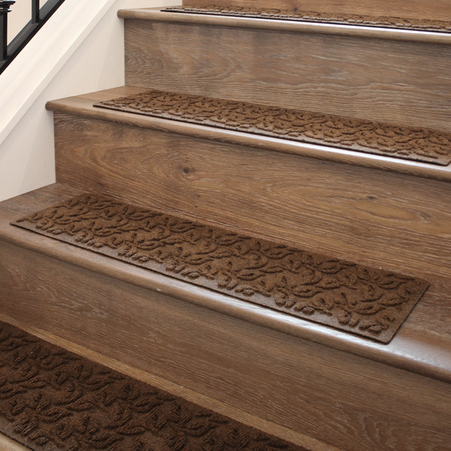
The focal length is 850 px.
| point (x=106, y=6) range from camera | 1.84 m. |
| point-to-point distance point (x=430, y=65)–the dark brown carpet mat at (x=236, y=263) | 0.53 m. |
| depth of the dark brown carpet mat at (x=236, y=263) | 1.45 m. |
